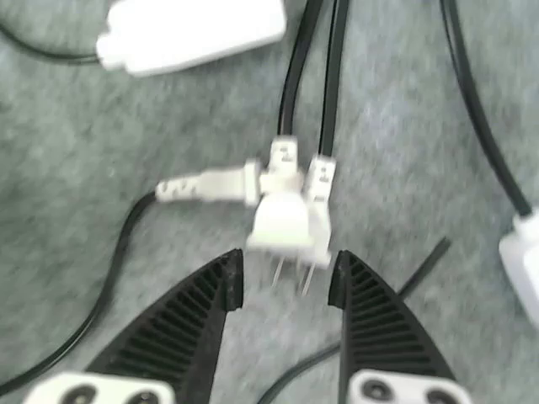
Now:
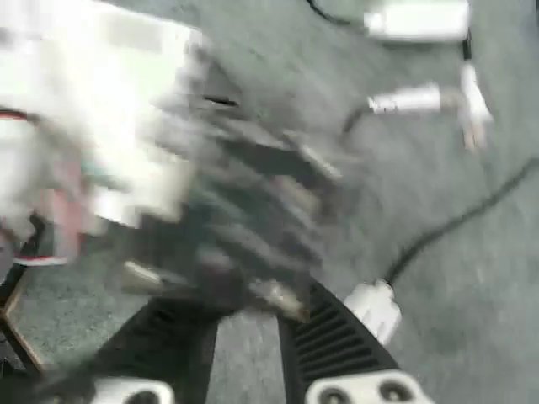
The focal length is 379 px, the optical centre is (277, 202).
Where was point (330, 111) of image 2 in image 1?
[84, 204]
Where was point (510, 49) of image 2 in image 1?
[390, 37]
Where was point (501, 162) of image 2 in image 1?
[391, 231]
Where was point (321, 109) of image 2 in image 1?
[67, 204]
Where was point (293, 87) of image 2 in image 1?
[7, 177]
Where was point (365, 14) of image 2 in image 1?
[105, 23]
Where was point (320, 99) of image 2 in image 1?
[60, 188]
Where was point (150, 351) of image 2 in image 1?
on the gripper
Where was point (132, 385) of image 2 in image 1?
on the gripper
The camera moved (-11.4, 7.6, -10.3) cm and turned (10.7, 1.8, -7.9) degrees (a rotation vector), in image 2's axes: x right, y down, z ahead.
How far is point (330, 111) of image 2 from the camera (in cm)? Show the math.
Same point in image 1: (84, 204)
Lens distortion: small
Without the rotation = (84, 204) rotated by (-10.7, -1.8, 7.9) degrees = (63, 248)
Shift in x = 63 - 330 = -267 px
Pixels from centre = 63 - 277 = -214 px
Depth = (focal length * move right - pixels from centre * move ahead) / shift = (379 * (-11.4) - (-214) * (-10.3)) / (-267) = (-4320.6 - 2204.2) / (-267) = -6524.8 / (-267) = 24.4 cm
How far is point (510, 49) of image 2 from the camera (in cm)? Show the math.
Same point in image 1: (390, 37)
Lens distortion: small
Without the rotation = (390, 37) rotated by (-10.7, -1.8, 7.9) degrees = (387, 131)
Shift in x = 387 - 510 = -123 px
Pixels from centre = 387 - 277 = 110 px
Depth = (focal length * move right - pixels from centre * move ahead) / shift = (379 * (-11.4) - 110 * (-10.3)) / (-123) = (-4320.6 - (-1133)) / (-123) = -3187.6 / (-123) = 25.9 cm
